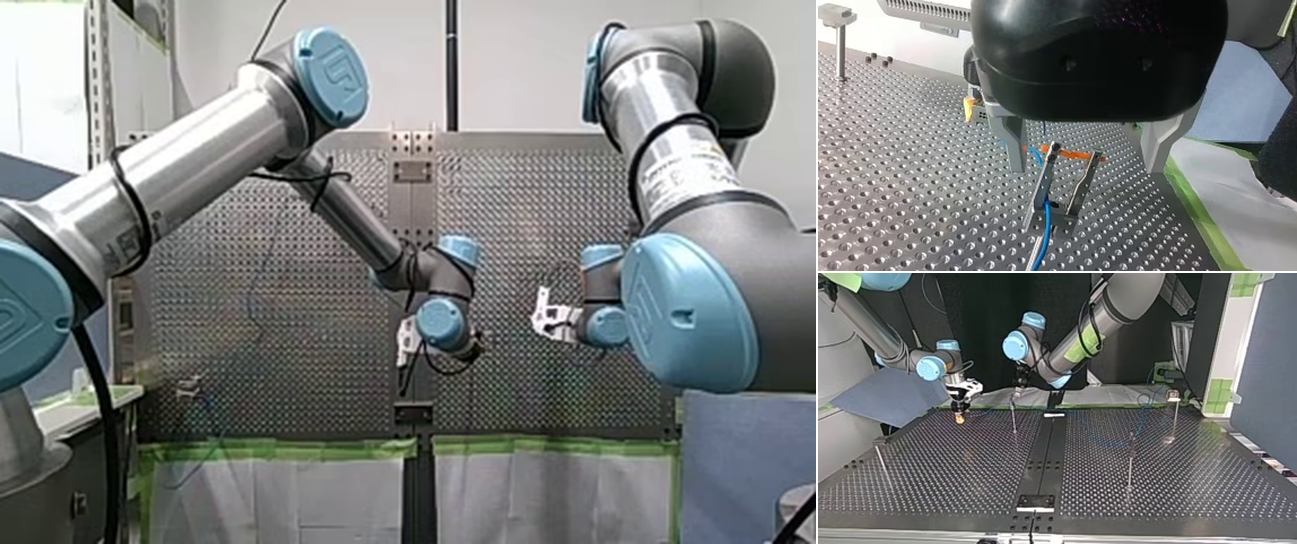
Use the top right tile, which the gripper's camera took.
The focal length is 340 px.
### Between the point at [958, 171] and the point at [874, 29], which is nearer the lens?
The point at [958, 171].

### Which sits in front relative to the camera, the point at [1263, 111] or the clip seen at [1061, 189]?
The clip seen at [1061, 189].

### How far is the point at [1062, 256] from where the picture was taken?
35.3 centimeters.

